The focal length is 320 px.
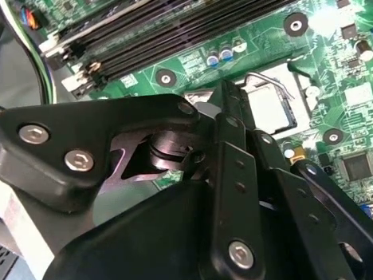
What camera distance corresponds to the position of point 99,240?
64mm

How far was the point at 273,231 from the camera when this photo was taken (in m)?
0.084

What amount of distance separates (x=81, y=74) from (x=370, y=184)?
196 mm

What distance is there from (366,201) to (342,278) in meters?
0.175

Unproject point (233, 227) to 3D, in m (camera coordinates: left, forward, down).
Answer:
(-0.010, 0.070, 0.019)

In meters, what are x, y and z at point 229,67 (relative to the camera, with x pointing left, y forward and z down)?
(-0.023, 0.170, -0.040)

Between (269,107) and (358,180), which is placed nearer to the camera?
(269,107)

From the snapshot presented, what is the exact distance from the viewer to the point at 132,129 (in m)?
0.095

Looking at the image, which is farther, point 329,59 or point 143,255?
point 329,59

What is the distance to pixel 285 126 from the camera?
0.183 m

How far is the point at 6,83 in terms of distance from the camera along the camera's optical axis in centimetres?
21.1

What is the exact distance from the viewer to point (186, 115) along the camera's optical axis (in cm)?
11.0

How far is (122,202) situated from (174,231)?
145 millimetres

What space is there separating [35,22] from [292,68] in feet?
0.438

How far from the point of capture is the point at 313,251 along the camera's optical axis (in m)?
0.073

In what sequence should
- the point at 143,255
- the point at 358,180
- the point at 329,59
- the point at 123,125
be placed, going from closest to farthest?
the point at 143,255
the point at 123,125
the point at 329,59
the point at 358,180

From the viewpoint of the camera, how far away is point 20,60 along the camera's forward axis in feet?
0.653

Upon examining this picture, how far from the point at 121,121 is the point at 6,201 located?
0.114 ft

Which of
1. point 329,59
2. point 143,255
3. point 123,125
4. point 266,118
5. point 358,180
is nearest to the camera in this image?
point 143,255

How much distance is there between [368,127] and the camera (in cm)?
18.0

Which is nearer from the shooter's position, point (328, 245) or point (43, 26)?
point (328, 245)

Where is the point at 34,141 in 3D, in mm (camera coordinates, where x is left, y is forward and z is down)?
(35, 74, 0)

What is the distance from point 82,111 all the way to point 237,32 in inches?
3.89
